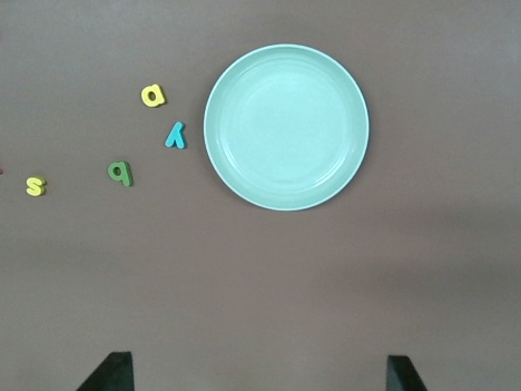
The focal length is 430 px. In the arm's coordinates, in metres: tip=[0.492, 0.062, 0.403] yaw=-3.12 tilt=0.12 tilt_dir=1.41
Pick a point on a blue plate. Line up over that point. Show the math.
Blue plate: at (285, 128)
Where the gripper would land: (287, 180)
Offset right in the picture ≈ -0.002 m
Offset up in the picture ≈ 0.065 m
Picture right, in the arm's axes = (cos(yaw), sin(yaw)) = (cos(-3.12), sin(-3.12)) = (-1.000, -0.022)
Picture up, in the arm's axes = (-sin(yaw), cos(yaw)) = (0.022, -1.000)
Move = offset right × picture right + offset up × picture up = -0.002 × (-1.000, -0.022) + 0.065 × (0.022, -1.000) = (0.003, -0.065) m
New position = tip + move = (0.492, 0.062) + (0.003, -0.065) = (0.495, -0.003) m
Distance to move = √(0.003² + (-0.065)²) = 0.065 m
Lined up already (within 0.02 m)? 0.065 ≥ 0.02, so no
